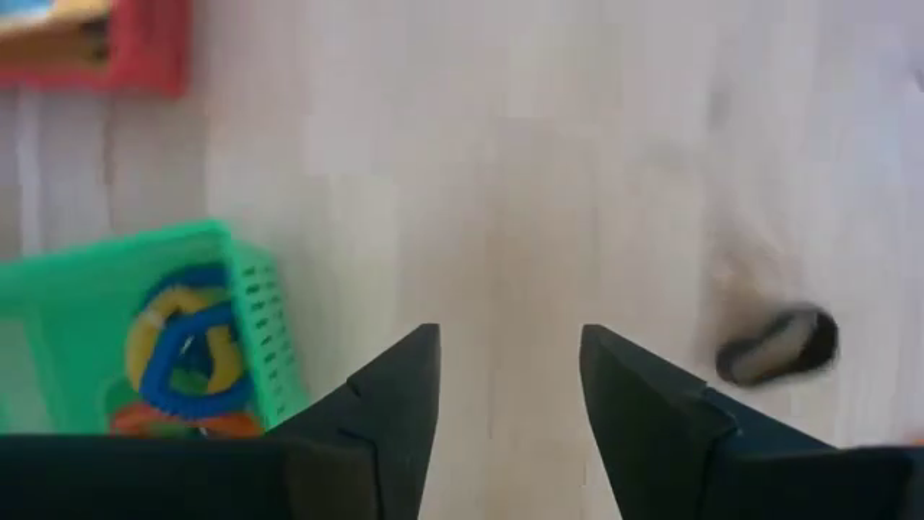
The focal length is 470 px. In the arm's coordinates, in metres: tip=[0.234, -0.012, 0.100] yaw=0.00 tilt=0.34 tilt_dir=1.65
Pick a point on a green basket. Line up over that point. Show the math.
Green basket: pixel (72, 291)
Going straight down, the gripper lands at: (495, 301)
Offset right in the picture ~ -0.199 m
Offset up in the picture ~ 0.006 m
Picture right, in the arm's axes = (cos(yaw), sin(yaw)) = (cos(0.00), sin(0.00)) = (1.000, 0.000)
Picture up, in the arm's axes = (-sin(yaw), cos(yaw)) = (0.000, 1.000)
Move = offset right * picture right + offset up * picture up = -0.199 * (1.000, 0.000) + 0.006 * (0.000, 1.000) = (-0.199, 0.006) m
Target = tip + move = (0.234, -0.012) + (-0.199, 0.006) = (0.035, -0.006) m
Length of the move = sqrt((-0.199)**2 + 0.006**2) = 0.199 m
Lined up before the move (within 0.02 m)? 0.199 >= 0.02, so no
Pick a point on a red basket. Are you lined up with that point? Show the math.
Red basket: pixel (149, 22)
Going straight down, the gripper lands at: (495, 301)
Offset right in the picture ~ -0.137 m
Offset up in the picture ~ 0.114 m
Picture right, in the arm's axes = (cos(yaw), sin(yaw)) = (cos(0.00), sin(0.00)) = (1.000, 0.000)
Picture up, in the arm's axes = (-sin(yaw), cos(yaw)) = (0.000, 1.000)
Move = offset right * picture right + offset up * picture up = -0.137 * (1.000, 0.000) + 0.114 * (0.000, 1.000) = (-0.137, 0.114) m
Target = tip + move = (0.234, -0.012) + (-0.137, 0.114) = (0.097, 0.102) m
Length of the move = sqrt((-0.137)**2 + 0.114**2) = 0.178 m
Lined up (within 0.02 m)? 0.178 >= 0.02, so no
